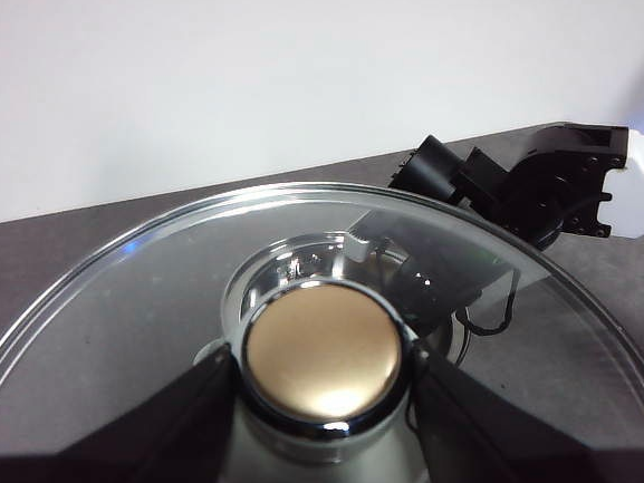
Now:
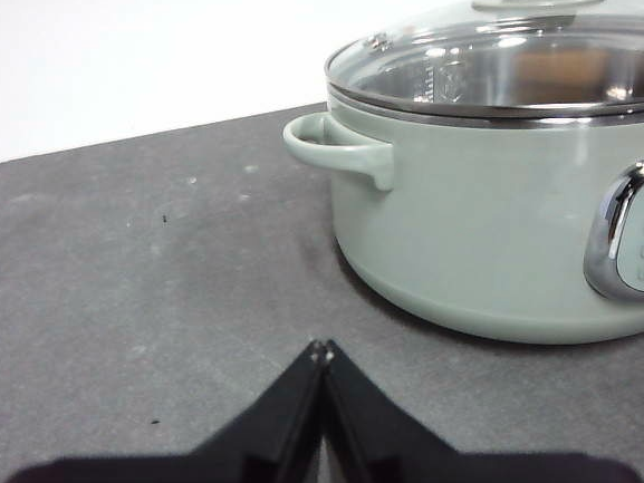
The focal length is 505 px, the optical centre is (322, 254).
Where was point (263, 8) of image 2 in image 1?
[164, 121]
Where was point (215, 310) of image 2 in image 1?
hidden
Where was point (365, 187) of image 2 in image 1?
hidden
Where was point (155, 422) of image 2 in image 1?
out of view
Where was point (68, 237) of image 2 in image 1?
hidden
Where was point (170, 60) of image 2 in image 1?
[76, 161]
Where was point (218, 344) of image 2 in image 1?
hidden
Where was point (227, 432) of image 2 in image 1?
on the gripper
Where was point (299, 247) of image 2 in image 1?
hidden
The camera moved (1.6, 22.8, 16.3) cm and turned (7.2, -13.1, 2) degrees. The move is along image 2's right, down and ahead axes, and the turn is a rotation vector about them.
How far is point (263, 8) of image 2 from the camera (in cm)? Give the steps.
Match in image 1: (164, 121)
Lens distortion: small
Without the rotation = (164, 121) rotated by (-7.2, 13.1, -2) degrees = (283, 195)
Shift in y = 195 − 8 = 187 px
Pixels from centre = 195 − 254 = -59 px
Depth = (focal length × move down − pixels from centre × move ahead) ÷ shift = (505 × 22.8 − (-59) × 16.3) ÷ 187 = (11514 − (-961.7)) ÷ 187 = 12475.7 ÷ 187 = 66.7 cm
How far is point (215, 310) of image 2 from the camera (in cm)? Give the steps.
Match in image 1: hidden, so can't triangulate
Estimated depth ≈ 34.9 cm
